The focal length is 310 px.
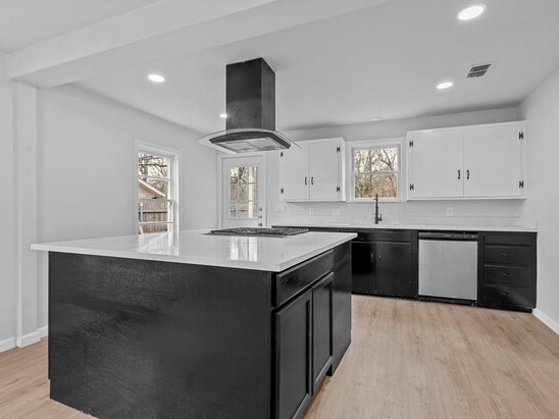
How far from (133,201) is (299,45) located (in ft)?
9.09

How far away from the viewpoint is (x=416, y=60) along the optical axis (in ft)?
9.10

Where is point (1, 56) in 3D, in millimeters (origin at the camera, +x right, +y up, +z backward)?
(-2299, 1266, -2597)

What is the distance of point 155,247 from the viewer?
173 centimetres

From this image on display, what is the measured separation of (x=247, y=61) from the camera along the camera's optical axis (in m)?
2.68

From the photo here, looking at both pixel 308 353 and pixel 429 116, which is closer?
pixel 308 353

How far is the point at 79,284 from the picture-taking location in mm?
1832

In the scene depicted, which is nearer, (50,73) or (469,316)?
(50,73)

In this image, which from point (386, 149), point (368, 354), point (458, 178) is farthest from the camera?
point (386, 149)

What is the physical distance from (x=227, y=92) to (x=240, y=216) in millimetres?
3285

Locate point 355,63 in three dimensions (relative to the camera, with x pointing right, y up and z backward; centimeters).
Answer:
(68, 131, -283)

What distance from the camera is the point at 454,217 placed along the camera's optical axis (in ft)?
14.3

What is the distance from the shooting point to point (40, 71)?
2522 mm

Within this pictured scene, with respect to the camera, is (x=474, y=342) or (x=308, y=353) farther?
(x=474, y=342)

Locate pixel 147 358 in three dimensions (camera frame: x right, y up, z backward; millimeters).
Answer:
(-676, -762, -1616)

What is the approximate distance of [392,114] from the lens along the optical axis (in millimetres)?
4378

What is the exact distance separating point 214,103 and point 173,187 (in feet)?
5.14

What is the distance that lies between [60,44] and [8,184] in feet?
4.04

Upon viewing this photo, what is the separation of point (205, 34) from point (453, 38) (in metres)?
1.85

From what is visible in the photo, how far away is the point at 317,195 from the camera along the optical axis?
480 cm

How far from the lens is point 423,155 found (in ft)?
13.9

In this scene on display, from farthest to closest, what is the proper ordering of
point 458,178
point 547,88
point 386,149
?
point 386,149, point 458,178, point 547,88

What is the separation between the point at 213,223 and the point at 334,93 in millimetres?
3191
